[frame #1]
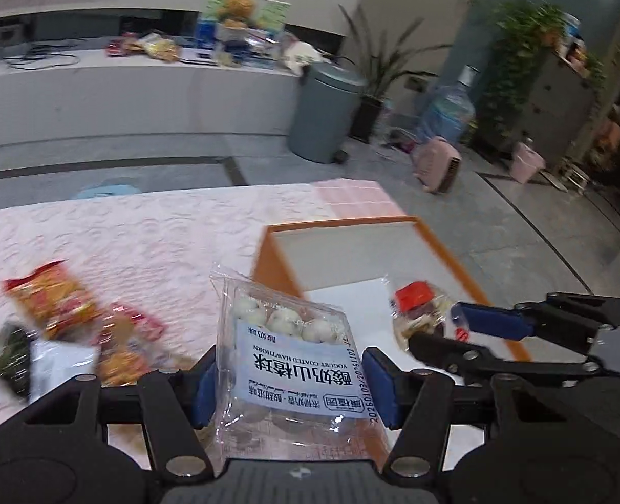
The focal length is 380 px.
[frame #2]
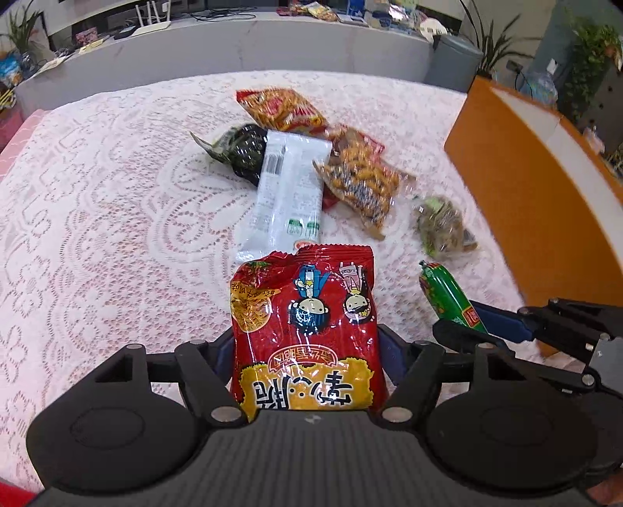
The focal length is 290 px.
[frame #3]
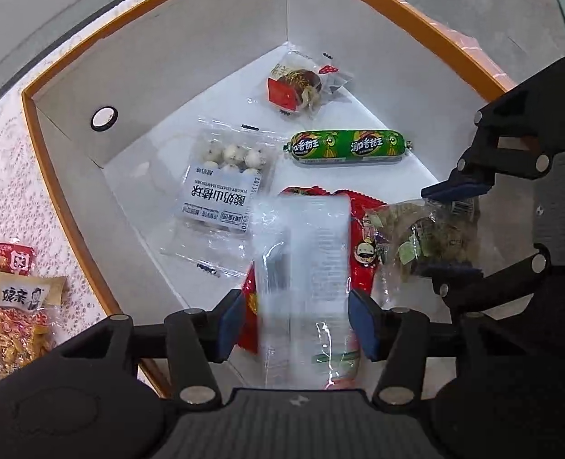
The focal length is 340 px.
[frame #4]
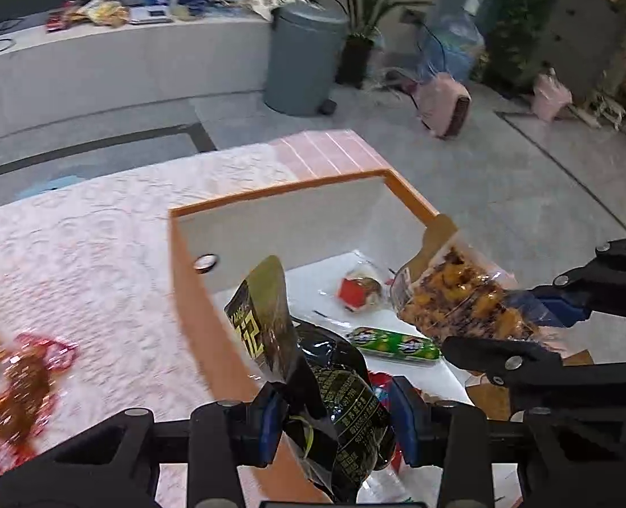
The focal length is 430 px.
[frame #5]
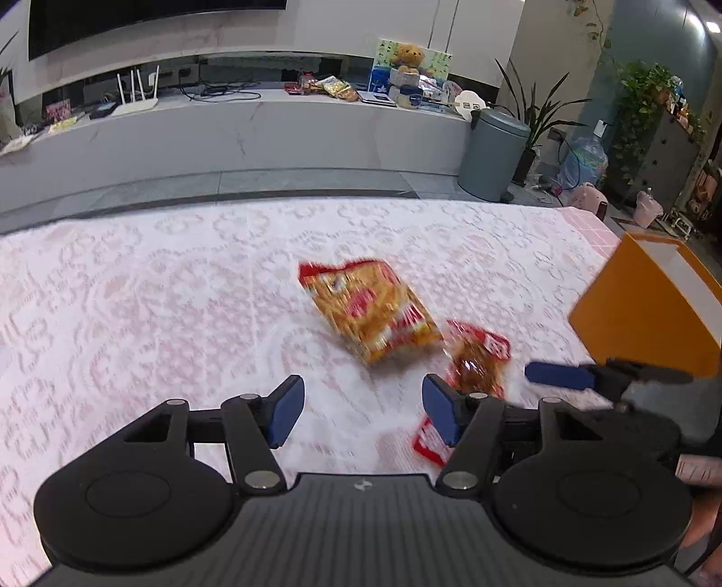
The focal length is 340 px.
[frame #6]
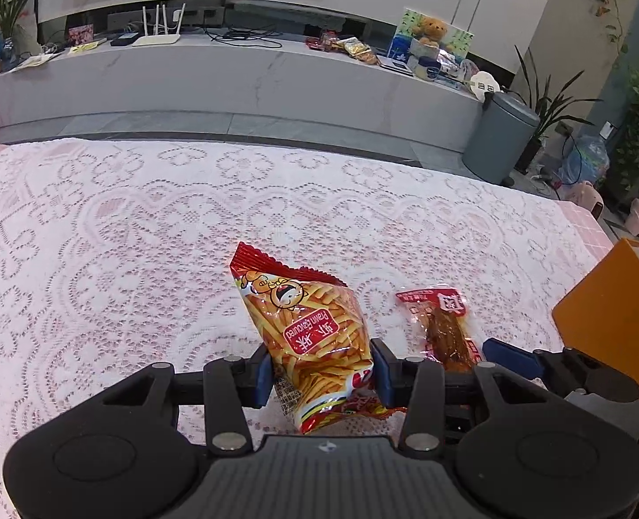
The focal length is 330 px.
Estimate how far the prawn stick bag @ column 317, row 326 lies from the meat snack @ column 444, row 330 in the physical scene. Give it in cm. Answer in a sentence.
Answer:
Measured point to point, the meat snack @ column 444, row 330 and the prawn stick bag @ column 317, row 326 are 13.7 cm apart.
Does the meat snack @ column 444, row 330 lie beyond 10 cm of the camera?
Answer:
Yes.
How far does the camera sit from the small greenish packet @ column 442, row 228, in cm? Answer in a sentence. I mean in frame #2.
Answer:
The z-distance from the camera to the small greenish packet @ column 442, row 228 is 23.7 cm.
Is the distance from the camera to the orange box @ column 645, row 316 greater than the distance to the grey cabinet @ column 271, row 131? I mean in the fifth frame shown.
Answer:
No.
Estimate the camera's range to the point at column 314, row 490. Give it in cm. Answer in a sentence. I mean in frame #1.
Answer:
The distance between the camera and the point at column 314, row 490 comes out to 5.4 cm.
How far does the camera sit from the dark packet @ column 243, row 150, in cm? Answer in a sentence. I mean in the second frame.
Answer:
Measured from the camera, the dark packet @ column 243, row 150 is 25.7 cm away.
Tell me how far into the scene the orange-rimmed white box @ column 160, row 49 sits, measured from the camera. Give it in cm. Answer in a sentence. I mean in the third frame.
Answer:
The orange-rimmed white box @ column 160, row 49 is at a depth of 20.1 cm.
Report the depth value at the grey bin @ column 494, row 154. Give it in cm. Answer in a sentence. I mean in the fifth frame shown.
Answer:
The range from the camera to the grey bin @ column 494, row 154 is 127.7 cm.
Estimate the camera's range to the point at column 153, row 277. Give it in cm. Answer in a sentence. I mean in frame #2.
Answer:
The camera sees the point at column 153, row 277 at a depth of 20.8 cm.
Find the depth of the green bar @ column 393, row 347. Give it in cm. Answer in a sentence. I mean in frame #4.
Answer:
Looking through the camera, the green bar @ column 393, row 347 is about 36.0 cm away.
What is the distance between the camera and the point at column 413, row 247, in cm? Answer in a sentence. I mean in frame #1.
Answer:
The z-distance from the camera to the point at column 413, row 247 is 47.6 cm.
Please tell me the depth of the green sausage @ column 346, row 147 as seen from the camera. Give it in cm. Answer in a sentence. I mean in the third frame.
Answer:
From where the picture was taken, the green sausage @ column 346, row 147 is about 23.4 cm away.
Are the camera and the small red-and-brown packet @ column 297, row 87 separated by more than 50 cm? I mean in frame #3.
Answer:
No.
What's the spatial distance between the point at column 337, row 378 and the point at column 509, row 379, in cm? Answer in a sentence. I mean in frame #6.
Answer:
The estimated distance from the point at column 509, row 379 to the point at column 337, row 378 is 6.4 cm.
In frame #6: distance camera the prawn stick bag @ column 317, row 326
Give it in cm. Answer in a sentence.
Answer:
The camera depth at the prawn stick bag @ column 317, row 326 is 12.7 cm.
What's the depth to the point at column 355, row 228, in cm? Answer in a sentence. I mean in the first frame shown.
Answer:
The point at column 355, row 228 lies at roughly 41.1 cm from the camera.
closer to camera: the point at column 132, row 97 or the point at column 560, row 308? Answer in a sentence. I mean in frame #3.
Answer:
Of the point at column 132, row 97 and the point at column 560, row 308, nearest the camera position is the point at column 560, row 308.
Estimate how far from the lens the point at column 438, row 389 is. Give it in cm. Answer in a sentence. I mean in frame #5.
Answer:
The distance between the camera and the point at column 438, row 389 comes out to 12.0 cm.
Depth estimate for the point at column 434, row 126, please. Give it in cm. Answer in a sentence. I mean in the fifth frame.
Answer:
The point at column 434, row 126 has a depth from the camera of 131.2 cm.
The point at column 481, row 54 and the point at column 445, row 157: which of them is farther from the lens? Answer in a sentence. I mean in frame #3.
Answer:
As for the point at column 481, row 54 and the point at column 445, row 157, the farther away is the point at column 481, row 54.
